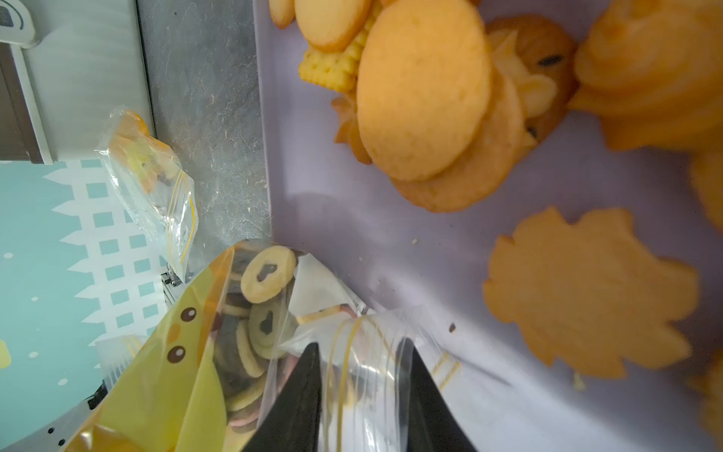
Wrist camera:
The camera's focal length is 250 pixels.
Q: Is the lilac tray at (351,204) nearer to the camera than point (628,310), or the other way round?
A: Point (628,310) is in front.
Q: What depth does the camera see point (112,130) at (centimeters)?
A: Somewhere near 38.6 cm.
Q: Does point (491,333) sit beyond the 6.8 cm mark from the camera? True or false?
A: True.
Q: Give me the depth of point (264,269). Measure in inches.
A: It's about 5.4 in away.
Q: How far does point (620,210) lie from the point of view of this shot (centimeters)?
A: About 6.1 cm from the camera.
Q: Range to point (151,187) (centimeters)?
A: 38.4 cm.
